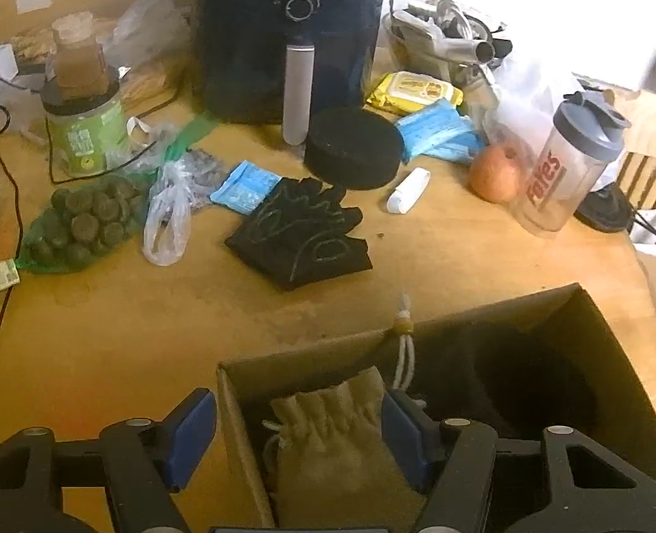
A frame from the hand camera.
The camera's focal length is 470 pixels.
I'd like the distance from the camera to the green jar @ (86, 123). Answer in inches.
18.6

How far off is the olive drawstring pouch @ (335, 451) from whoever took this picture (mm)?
236

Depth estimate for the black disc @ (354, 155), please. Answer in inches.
21.8

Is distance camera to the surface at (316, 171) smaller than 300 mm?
No.

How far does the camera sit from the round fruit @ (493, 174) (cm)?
57.3

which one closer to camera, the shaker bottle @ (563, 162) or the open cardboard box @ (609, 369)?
open cardboard box

